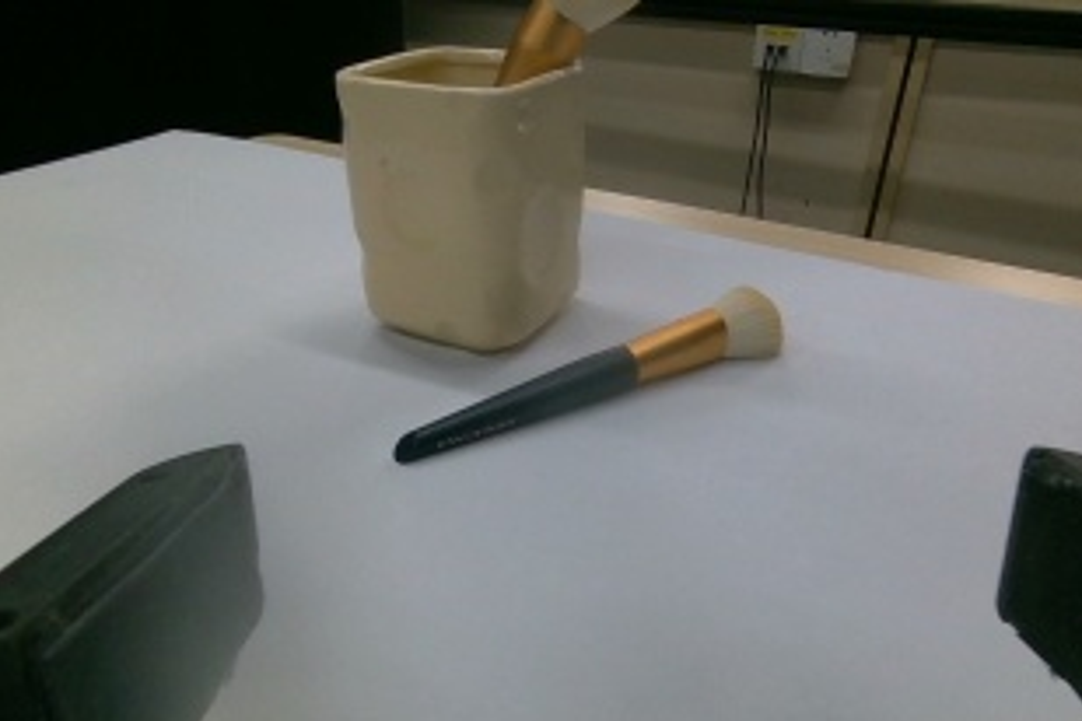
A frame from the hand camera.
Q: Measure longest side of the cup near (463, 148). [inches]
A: 5.3 in.
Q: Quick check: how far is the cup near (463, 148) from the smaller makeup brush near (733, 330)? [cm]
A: Looks like 13.0 cm.
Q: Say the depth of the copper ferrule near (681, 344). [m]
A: 0.308 m from the camera.
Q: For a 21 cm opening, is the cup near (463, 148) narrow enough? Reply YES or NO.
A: YES
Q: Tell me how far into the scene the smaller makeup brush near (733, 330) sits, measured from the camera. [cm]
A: Around 31.6 cm.
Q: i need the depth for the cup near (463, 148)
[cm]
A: I'd estimate 27.4 cm.
